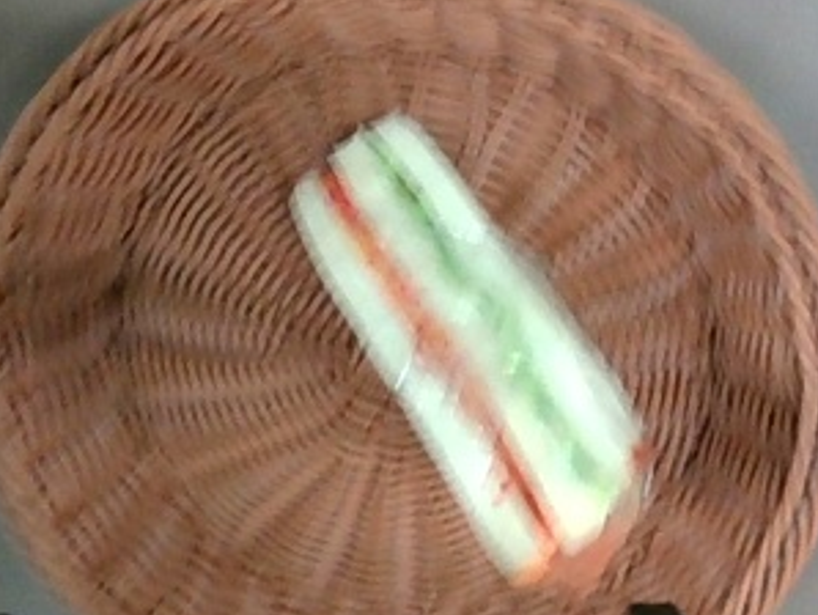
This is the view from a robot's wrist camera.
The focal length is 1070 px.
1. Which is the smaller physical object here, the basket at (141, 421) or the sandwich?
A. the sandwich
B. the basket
A
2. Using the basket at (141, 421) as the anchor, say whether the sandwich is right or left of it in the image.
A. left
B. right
B
